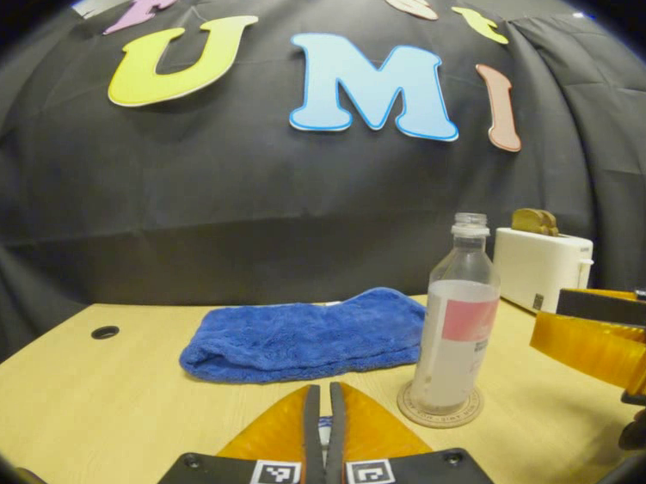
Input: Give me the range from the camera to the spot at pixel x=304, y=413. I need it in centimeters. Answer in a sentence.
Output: Looking through the camera, the spot at pixel x=304, y=413 is about 9.8 centimeters away.
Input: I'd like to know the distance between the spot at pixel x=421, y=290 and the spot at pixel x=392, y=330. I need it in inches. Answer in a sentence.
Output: The Euclidean distance from the spot at pixel x=421, y=290 to the spot at pixel x=392, y=330 measures 10.7 inches.
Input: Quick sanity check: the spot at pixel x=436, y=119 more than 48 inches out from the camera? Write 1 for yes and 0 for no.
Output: 0
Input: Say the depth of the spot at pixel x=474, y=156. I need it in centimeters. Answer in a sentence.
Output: The spot at pixel x=474, y=156 has a depth from the camera of 57.4 centimeters.
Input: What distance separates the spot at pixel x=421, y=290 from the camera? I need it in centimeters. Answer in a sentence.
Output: From the lens, the spot at pixel x=421, y=290 is about 60.0 centimeters away.
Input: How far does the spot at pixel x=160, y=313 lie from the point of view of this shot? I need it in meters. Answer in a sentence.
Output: The spot at pixel x=160, y=313 is at a depth of 0.495 meters.
